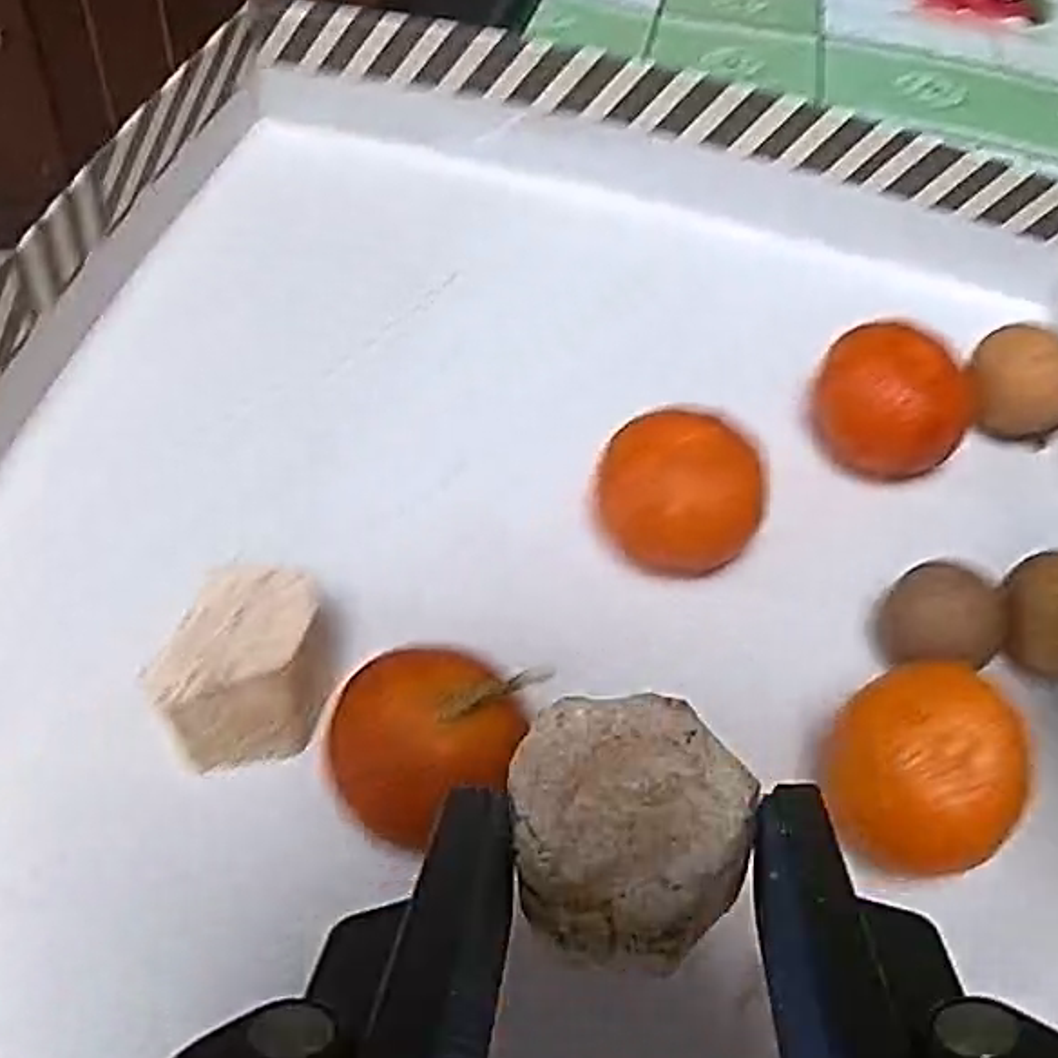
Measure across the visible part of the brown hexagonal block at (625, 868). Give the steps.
Actual size ≈ 3.0 cm
Edges: (616, 967), (643, 695)
Size in the image = √((643 − 616)² + (967 − 695)²) = 273 px
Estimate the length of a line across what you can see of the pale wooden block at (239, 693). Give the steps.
Actual size ≈ 3.2 cm
Edges: (222, 569), (250, 765)
Size in the image = √((250 − 222)² + (765 − 569)²) = 198 px
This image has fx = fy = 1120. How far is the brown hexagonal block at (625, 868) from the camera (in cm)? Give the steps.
Depth = focal length × actual size ÷ size in the image = 1120 × 3.0 ÷ 273 = 12.3 cm
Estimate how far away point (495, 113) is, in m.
0.27
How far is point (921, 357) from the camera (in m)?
0.22
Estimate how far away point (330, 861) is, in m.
0.17
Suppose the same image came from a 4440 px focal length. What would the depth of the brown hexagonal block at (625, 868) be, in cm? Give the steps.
Depth = focal length × actual size ÷ size in the image = 4440 × 3.0 ÷ 273 = 48.8 cm
